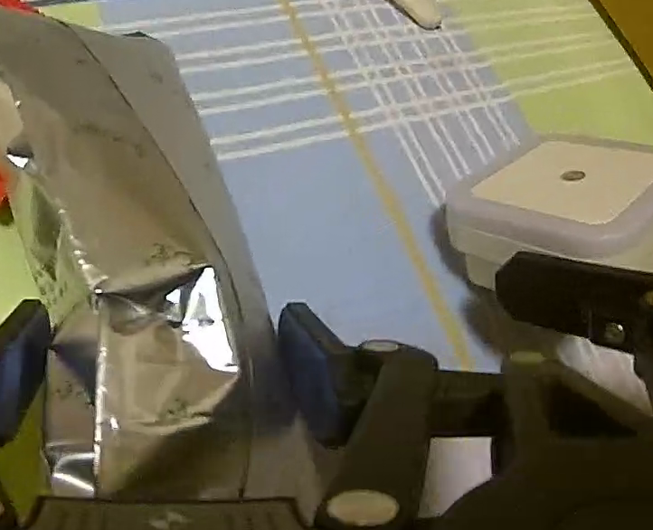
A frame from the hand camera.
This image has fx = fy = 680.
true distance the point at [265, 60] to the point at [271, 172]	45 millimetres
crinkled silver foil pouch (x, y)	[108, 154]
